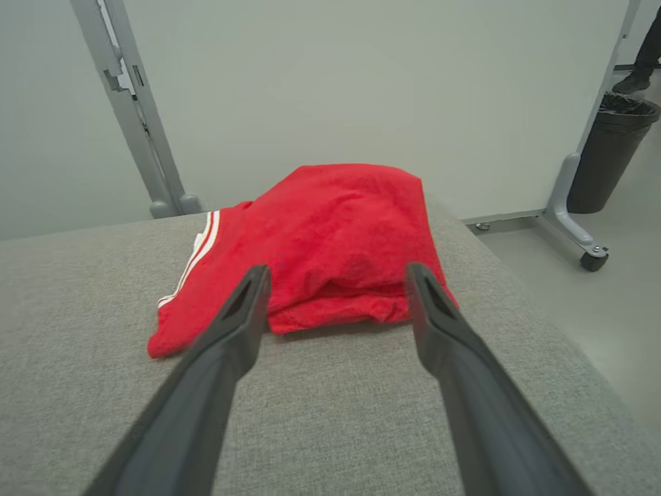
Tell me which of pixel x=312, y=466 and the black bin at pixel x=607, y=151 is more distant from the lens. the black bin at pixel x=607, y=151
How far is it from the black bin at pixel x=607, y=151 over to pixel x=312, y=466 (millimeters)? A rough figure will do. 1313mm
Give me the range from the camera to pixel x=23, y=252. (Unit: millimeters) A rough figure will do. 333mm
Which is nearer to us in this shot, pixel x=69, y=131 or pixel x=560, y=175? pixel x=69, y=131
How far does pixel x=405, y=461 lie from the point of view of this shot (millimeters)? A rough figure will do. 179mm
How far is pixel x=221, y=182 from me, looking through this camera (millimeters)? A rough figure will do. 705mm
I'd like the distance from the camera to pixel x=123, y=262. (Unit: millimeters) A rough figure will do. 308mm
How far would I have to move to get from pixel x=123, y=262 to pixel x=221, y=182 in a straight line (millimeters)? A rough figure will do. 427mm
